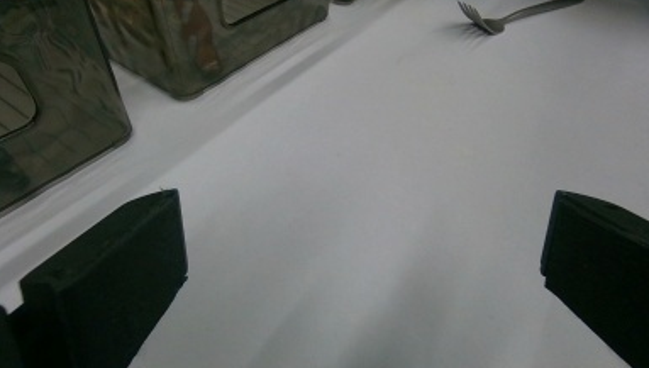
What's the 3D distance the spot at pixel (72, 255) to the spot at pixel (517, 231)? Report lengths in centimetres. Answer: 17.8 cm
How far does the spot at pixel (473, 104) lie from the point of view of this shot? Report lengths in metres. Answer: 0.239 m
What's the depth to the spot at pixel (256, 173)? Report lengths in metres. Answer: 0.184 m
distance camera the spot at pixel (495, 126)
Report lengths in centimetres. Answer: 22.7 cm
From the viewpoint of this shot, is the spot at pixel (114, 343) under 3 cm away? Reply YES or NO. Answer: NO
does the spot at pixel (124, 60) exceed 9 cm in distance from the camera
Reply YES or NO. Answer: YES
